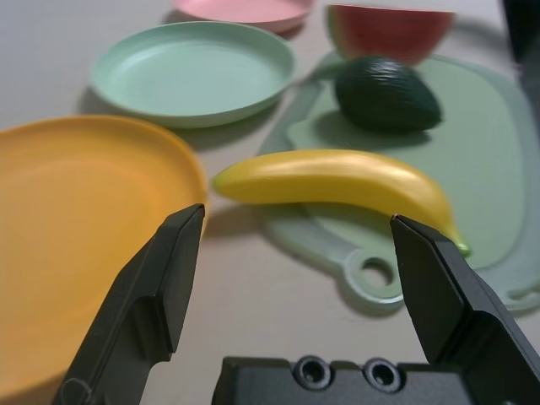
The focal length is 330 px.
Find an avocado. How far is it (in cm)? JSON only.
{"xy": [381, 96], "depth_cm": 25.0}
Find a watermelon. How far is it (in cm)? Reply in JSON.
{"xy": [403, 35], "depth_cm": 31.4}
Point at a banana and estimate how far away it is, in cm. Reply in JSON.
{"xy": [380, 183], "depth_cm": 19.5}
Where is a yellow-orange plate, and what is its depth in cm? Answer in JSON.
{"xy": [90, 183], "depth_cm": 22.7}
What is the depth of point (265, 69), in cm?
34.7
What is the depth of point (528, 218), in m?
0.217
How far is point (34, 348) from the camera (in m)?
0.156
